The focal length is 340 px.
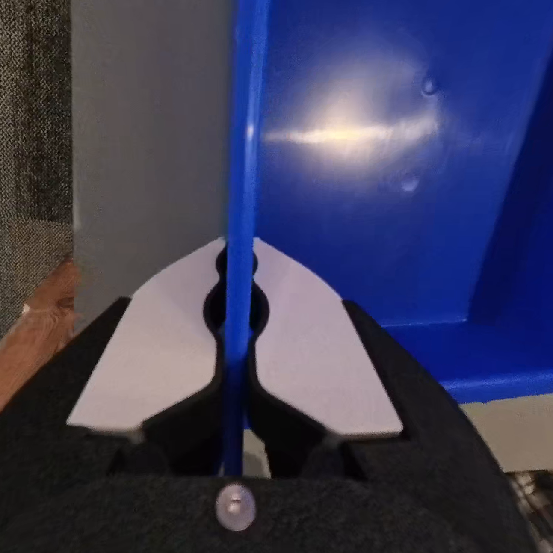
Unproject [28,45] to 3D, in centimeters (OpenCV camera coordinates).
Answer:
(-52.2, -48.4, 65.5)

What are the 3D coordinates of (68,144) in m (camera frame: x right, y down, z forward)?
(-0.485, -0.307, 0.740)

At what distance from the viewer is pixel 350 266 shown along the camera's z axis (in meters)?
0.196

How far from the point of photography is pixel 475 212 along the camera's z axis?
20.3 cm

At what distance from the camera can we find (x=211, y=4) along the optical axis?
13.3 cm

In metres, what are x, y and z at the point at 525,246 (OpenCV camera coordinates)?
(0.144, -0.018, 0.220)

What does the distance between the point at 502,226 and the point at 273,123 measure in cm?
14.7

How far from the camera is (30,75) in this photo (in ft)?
2.212

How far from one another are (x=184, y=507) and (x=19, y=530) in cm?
2.2

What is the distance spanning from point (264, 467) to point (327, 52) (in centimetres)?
24.9

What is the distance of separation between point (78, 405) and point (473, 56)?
0.210 meters

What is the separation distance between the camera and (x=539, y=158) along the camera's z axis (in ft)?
0.656

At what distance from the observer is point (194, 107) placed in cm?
14.5

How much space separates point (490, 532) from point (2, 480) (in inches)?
2.96

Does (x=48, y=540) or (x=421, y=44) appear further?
(x=421, y=44)

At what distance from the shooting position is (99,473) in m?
0.054

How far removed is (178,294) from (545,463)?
15.46 inches

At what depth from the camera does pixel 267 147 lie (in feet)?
0.521

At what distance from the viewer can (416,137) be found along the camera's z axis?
17.8 centimetres
